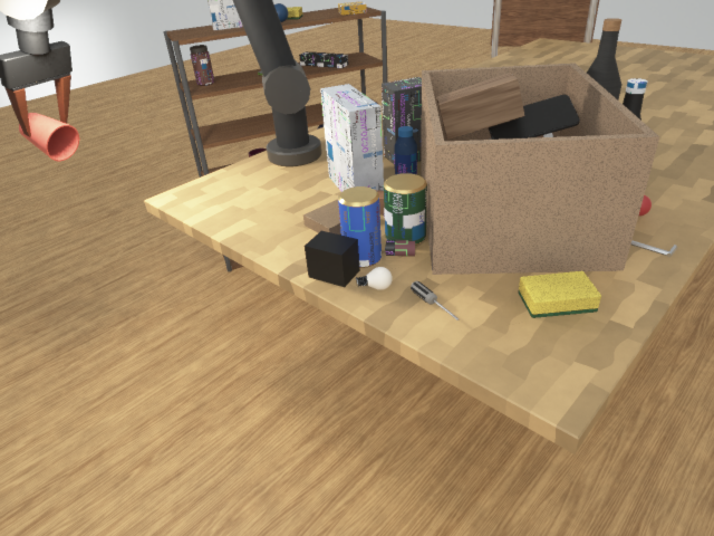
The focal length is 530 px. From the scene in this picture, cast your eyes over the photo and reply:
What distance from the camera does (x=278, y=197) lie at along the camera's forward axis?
3.709 feet

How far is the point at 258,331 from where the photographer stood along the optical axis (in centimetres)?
176.9

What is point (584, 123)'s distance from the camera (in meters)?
0.964

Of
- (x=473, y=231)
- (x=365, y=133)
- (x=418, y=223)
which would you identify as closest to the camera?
(x=473, y=231)

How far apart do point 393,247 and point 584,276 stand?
30.1 centimetres

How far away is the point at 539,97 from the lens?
107.3cm

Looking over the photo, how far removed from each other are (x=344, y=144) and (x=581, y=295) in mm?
523

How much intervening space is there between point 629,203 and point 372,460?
2.882 ft

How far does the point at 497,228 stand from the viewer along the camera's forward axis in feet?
2.650

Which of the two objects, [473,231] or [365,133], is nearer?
[473,231]

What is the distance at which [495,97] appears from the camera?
0.902 metres

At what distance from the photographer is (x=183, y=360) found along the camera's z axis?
1.674m

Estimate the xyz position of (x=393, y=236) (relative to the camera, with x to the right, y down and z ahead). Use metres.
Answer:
(0.064, -0.056, 0.929)

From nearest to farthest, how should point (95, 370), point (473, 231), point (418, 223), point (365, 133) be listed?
point (473, 231) < point (418, 223) < point (365, 133) < point (95, 370)

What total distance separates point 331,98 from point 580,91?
1.523ft

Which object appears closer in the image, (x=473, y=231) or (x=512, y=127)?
(x=473, y=231)

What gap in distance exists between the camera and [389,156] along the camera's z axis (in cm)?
124.3

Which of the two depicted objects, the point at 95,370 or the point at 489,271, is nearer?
the point at 489,271

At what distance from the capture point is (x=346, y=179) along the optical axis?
1073 millimetres

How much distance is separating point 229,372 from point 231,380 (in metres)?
0.036

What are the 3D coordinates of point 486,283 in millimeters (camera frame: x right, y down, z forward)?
(204, 24, 835)

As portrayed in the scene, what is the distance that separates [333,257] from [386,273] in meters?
0.087

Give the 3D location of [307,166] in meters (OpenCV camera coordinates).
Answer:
(-0.117, -0.239, 1.253)
